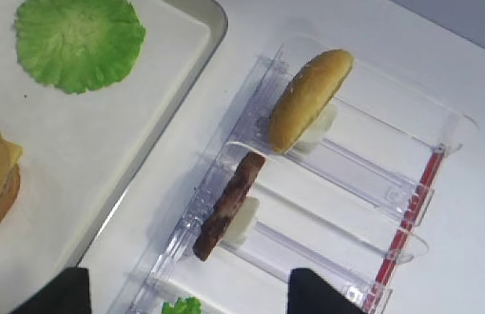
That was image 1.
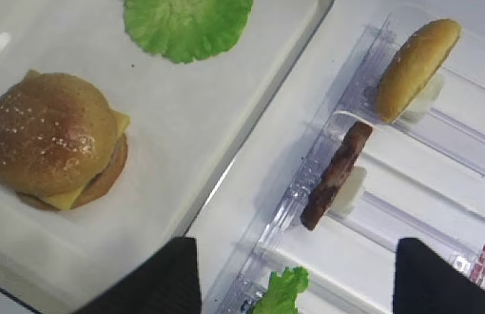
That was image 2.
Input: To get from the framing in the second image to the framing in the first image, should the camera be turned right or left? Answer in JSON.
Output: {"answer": "right"}
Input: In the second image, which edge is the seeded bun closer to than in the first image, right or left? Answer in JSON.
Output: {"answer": "right"}
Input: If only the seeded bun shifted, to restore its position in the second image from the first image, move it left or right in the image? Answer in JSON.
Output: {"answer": "right"}
